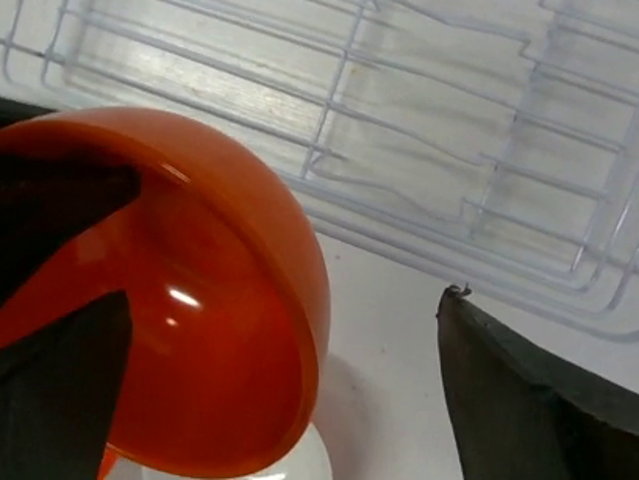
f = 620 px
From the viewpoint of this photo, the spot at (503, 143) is 382mm away.
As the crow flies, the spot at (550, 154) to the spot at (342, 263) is 145mm.
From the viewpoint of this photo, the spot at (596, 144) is 374mm away.
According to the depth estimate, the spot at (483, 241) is 388mm from the camera.
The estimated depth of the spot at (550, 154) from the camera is 378mm.
